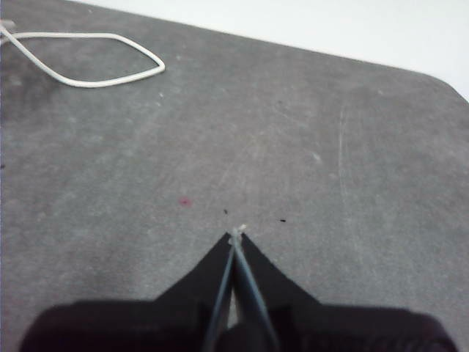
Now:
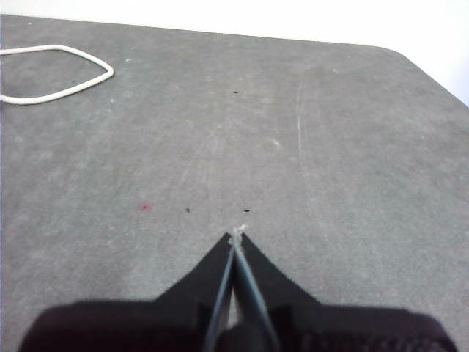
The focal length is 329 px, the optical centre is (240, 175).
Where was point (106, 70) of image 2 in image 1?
[158, 65]
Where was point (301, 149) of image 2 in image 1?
[341, 167]
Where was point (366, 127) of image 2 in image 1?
[408, 154]
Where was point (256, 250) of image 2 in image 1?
on the gripper
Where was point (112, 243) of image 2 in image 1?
[152, 233]
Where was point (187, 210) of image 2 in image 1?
[225, 212]
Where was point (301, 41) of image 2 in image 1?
[348, 59]
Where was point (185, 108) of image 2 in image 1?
[230, 111]
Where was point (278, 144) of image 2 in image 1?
[318, 158]
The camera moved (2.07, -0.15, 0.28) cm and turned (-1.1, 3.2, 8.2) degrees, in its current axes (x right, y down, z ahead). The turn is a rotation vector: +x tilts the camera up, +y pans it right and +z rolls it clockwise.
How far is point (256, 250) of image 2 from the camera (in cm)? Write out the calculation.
Match in image 1: it moves with the camera, so can't triangulate
Estimated depth ≈ 10.9 cm
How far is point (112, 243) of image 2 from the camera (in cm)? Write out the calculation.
Match in image 1: (152, 233)
Lens distortion: small
With the camera's turn undone = (152, 233) rotated by (1.1, -3.2, -8.2) degrees = (141, 241)
Disparity in x = 141 - 112 = 29 px
Pixels from centre = 141 - 240 = -99 px
Depth = (focal length · move right - pixels from centre · move ahead) / disparity = (329 · 2.07 - (-99) · 0.28) / 29 = (681.03 - (-27.72)) / 29 = 708.75 / 29 = 24.4 cm
